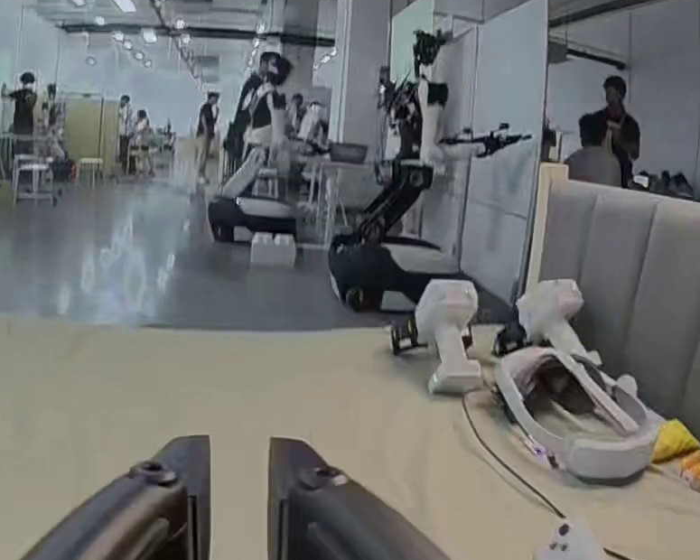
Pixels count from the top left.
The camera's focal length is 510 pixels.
Question: Camera distance of the spot at 148,151? Answer in a sentence.
Answer: The spot at 148,151 sits 6.25 metres from the camera.

Question: what depth is the spot at 84,237 at
Answer in a sentence.
Answer: Measured from the camera, the spot at 84,237 is 3.70 metres away.

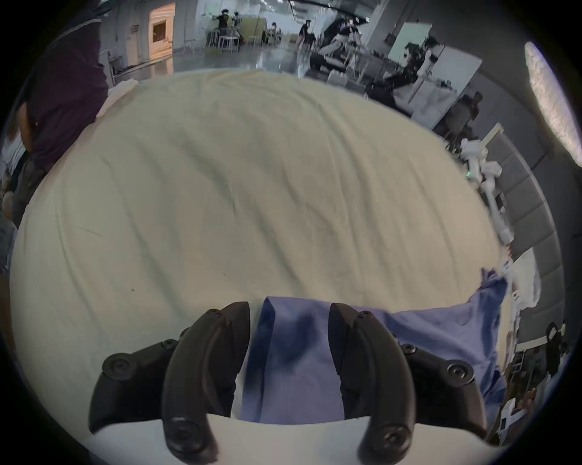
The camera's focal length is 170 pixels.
Question: Camera distance of the spot at 297,265? Answer in a sentence.
Answer: The spot at 297,265 sits 0.14 metres from the camera.

Question: what depth is the spot at 201,198 at
Answer in a sentence.
Answer: Measured from the camera, the spot at 201,198 is 0.15 metres away.

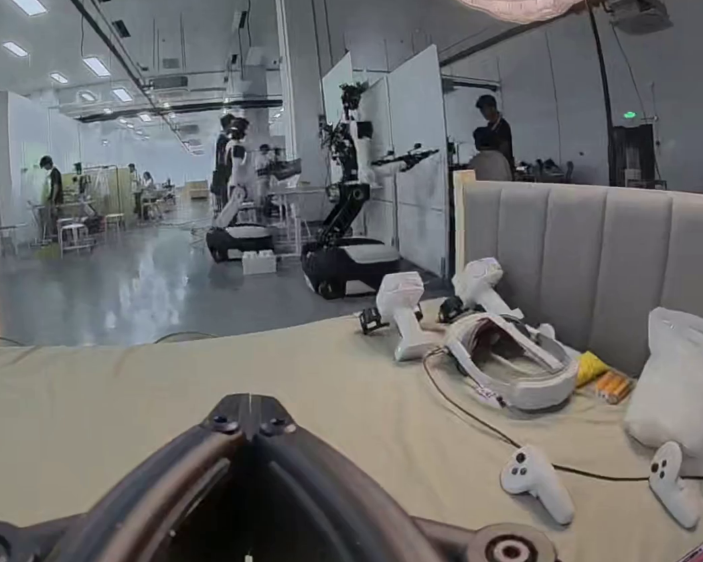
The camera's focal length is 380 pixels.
Question: Camera distance of the spot at 152,383? Answer in a sentence.
Answer: The spot at 152,383 sits 0.69 metres from the camera.

Question: what depth is the spot at 10,21 at
Answer in a sentence.
Answer: Measured from the camera, the spot at 10,21 is 3.50 metres away.

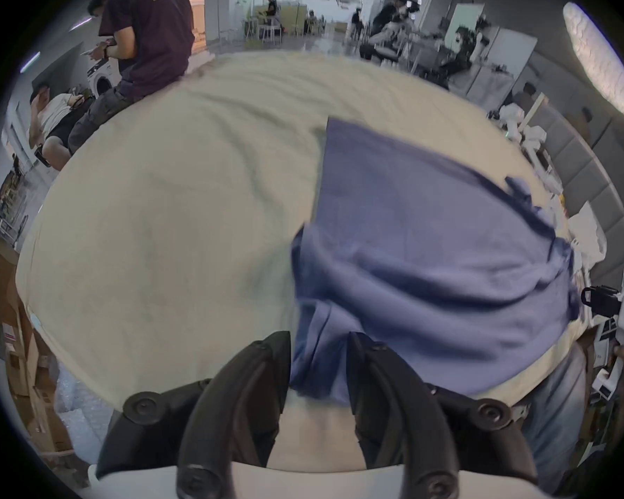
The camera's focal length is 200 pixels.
Question: Camera distance of the spot at 341,279? Answer in a sentence.
Answer: The spot at 341,279 sits 0.16 metres from the camera.

Question: what depth is the spot at 168,315 at
Answer in a sentence.
Answer: Measured from the camera, the spot at 168,315 is 0.14 metres away.

